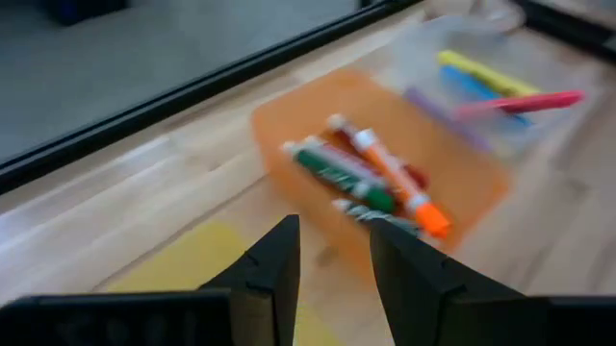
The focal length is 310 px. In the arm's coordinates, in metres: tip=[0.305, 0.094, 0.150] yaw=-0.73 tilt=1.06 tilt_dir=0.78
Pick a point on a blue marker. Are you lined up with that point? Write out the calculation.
Blue marker: at (460, 77)
Where the gripper would land if lowered vertically: (302, 337)
Offset right in the picture ≈ 0.178 m
Offset up in the picture ≈ 0.272 m
Picture right, in the arm's axes = (cos(yaw), sin(yaw)) = (cos(-0.73), sin(-0.73)) = (0.745, -0.667)
Picture up, in the arm's axes = (-sin(yaw), cos(yaw)) = (0.667, 0.745)
Move = offset right * picture right + offset up * picture up = 0.178 * (0.745, -0.667) + 0.272 * (0.667, 0.745) = (0.314, 0.084) m
Goal = tip + move = (0.305, 0.094) + (0.314, 0.084) = (0.619, 0.178) m
Distance to move = sqrt(0.314^2 + 0.084^2) = 0.325 m
Lined up (within 0.02 m)? 0.325 >= 0.02, so no
